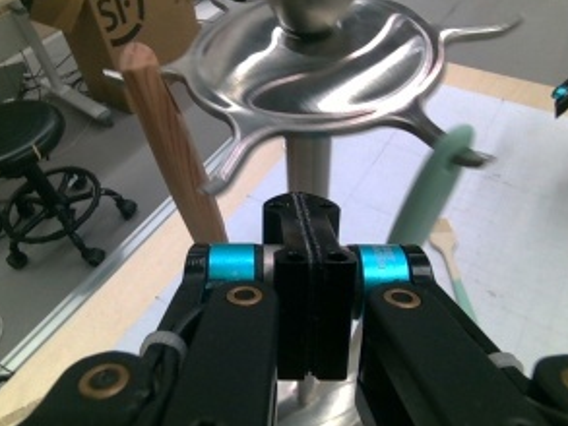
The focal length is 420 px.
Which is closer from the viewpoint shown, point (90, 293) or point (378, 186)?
point (378, 186)

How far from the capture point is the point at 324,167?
17.9 cm

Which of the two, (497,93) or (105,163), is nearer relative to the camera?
(497,93)

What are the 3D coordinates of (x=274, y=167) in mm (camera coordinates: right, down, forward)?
(-17, -71, 660)

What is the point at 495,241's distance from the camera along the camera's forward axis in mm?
555

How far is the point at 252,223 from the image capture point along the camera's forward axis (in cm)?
59.1

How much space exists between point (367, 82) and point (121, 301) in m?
0.495

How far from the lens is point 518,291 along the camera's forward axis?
0.508 m

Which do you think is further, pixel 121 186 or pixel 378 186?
pixel 121 186

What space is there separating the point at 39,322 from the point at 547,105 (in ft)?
4.416

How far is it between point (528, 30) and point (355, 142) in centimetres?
183.6

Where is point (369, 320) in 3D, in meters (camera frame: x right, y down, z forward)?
(0.015, 0.019, 0.074)

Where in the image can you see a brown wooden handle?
(169, 142)

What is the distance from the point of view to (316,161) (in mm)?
174

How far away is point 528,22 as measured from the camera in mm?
2059

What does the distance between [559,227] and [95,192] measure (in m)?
1.238

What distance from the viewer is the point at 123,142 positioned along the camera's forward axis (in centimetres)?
169.1

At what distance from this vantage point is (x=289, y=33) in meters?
0.132
